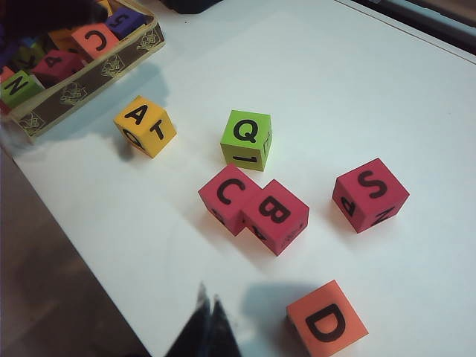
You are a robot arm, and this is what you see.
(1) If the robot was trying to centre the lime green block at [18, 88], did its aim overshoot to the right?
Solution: yes
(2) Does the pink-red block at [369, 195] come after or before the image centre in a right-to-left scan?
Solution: before
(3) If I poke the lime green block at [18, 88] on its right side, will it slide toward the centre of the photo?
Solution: no
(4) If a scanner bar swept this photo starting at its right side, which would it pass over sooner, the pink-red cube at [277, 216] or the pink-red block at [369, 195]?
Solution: the pink-red block
